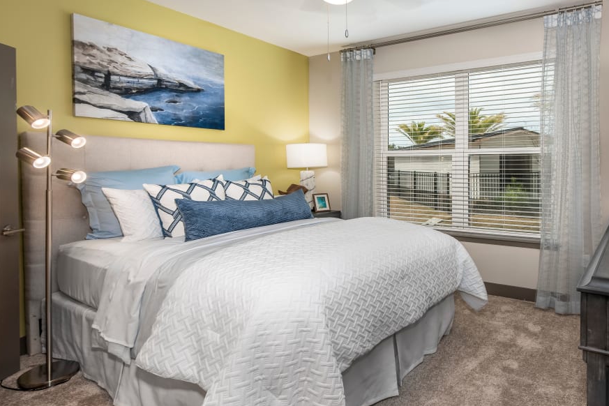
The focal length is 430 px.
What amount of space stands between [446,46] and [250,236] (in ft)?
9.34

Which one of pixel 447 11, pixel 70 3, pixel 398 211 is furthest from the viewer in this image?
pixel 398 211

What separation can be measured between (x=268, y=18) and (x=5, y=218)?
2.54 m

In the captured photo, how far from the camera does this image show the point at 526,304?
11.9 feet

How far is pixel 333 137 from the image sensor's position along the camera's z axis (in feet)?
16.0

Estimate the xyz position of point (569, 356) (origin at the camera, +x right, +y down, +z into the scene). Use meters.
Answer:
(1.63, 0.94, 2.60)

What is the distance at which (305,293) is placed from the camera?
1579mm

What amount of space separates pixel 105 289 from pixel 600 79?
149 inches

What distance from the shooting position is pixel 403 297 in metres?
2.10

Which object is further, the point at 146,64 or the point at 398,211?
the point at 398,211

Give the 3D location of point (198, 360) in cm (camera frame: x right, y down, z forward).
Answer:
(-39, 58, 160)

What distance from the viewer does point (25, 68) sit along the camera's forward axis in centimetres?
269

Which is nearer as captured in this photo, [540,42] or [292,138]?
[540,42]

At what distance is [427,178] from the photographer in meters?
4.32

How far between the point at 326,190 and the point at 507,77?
2.19 meters

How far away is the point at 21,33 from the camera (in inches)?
105

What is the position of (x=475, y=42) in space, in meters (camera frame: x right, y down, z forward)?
(1.56, -1.46, 3.87)

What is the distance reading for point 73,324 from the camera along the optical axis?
247 cm

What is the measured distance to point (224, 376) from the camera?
1.43 metres

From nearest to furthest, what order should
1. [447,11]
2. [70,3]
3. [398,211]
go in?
[70,3], [447,11], [398,211]

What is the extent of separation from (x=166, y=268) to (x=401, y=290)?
3.67 ft

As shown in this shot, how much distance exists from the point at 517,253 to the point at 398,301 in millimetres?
2243
